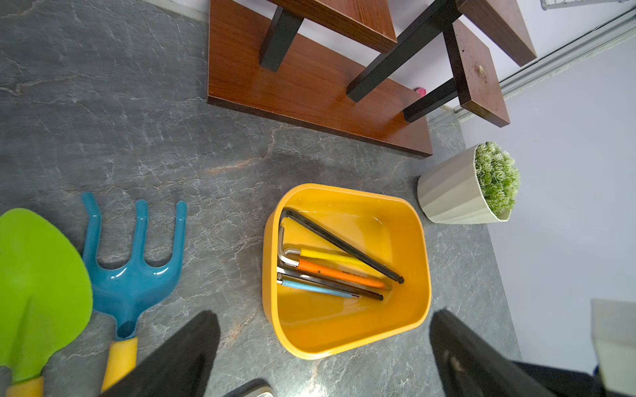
- Let me check the distance from the point at (337, 53) to the point at (344, 101). (in mm)
= 89
- Of the point at (215, 269) and the point at (476, 158), which sits deeper in the scene?
= point at (476, 158)
- What's the z-distance of the point at (193, 293) from the camera, in mm?
= 223
- what is distance between the point at (215, 269) and the point at (476, 158)
(in mm)
= 418
- Tell me if the point at (337, 53) is farther away than the point at (527, 72). Write 1 for yes and 0 for no.
= 0
- Quick sanity check: the point at (344, 101) more than 200 mm out from the camera? Write 1 for yes and 0 for no.
= 1
- How far from the point at (193, 293) is the point at (298, 290), in mm?
= 115
- Please tell me the depth of the point at (298, 290) as seen from the camera. (in mm)
= 277
